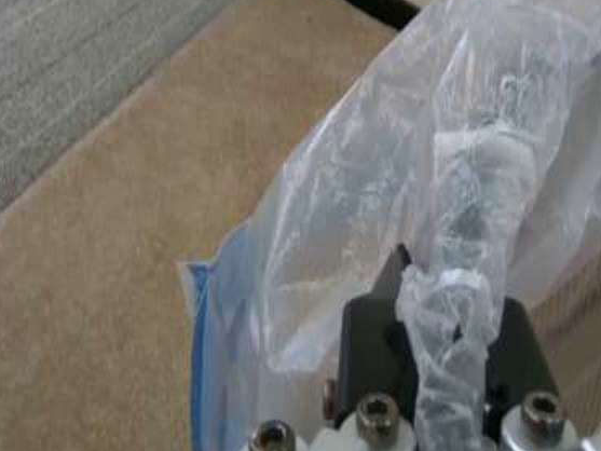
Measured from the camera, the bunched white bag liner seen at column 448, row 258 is 10.8 centimeters away.
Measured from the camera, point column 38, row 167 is 62.7 centimeters away.
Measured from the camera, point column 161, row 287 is 55.7 centimeters away.
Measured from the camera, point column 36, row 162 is 63.1 centimeters away.
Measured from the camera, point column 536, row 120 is 11.9 centimeters away.
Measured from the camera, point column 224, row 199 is 66.1 centimeters away.
